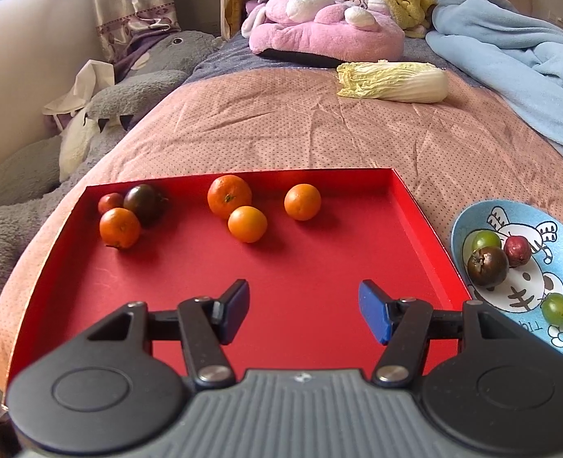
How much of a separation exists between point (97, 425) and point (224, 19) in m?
1.543

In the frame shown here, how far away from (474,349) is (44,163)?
111.2 cm

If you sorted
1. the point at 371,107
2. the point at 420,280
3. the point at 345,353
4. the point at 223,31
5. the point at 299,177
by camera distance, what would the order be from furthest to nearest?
the point at 223,31 > the point at 371,107 > the point at 299,177 > the point at 420,280 > the point at 345,353

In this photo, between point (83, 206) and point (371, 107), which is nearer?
point (83, 206)

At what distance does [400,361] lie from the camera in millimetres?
63

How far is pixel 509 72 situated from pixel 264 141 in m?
0.559

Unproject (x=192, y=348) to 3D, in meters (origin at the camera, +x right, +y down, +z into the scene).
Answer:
(-0.024, 0.032, 0.074)

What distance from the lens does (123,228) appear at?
23.8cm

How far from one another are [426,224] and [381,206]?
0.066 meters

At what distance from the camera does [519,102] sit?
1.437 feet

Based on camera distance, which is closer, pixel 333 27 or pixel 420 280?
pixel 420 280

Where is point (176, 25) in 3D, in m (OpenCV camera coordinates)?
(-0.524, -0.954, 1.151)

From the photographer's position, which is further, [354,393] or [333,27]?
[333,27]

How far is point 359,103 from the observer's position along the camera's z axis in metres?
0.457

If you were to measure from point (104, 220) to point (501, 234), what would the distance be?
1.323ft

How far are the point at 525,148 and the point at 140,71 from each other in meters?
1.313

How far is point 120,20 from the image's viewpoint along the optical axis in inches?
42.44

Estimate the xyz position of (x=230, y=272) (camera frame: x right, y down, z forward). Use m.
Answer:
(-0.042, 0.036, 0.246)

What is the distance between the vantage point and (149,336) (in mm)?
85

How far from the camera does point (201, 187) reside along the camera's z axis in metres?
0.294

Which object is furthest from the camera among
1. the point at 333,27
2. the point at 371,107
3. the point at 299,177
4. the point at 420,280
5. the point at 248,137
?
the point at 333,27

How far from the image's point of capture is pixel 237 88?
494 millimetres

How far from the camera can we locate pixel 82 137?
0.746 meters
